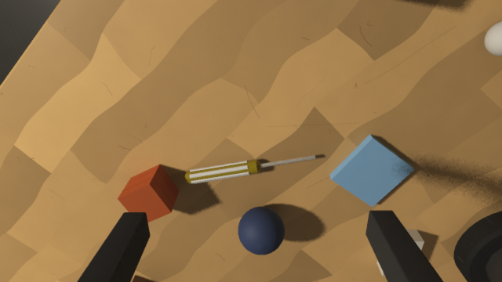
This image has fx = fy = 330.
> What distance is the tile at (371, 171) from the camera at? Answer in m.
0.265m
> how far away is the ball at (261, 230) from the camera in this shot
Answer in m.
0.258m
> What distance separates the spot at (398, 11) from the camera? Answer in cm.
21.8cm
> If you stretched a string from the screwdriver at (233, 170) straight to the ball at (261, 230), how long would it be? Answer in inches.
2.1in
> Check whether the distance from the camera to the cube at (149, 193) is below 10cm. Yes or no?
no
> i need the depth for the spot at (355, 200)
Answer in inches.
11.3in
